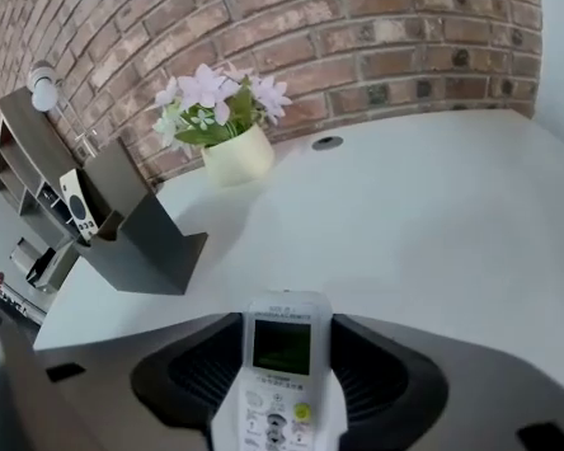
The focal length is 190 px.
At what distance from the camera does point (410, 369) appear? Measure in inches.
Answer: 1.8 inches.
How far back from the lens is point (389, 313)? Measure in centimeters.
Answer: 12.9 centimeters.
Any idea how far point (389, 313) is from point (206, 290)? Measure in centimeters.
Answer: 18.0 centimeters.
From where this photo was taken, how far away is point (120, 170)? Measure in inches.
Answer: 6.4 inches.
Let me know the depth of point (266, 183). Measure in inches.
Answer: 12.1 inches.
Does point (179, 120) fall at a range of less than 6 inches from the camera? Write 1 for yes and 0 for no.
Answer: 0
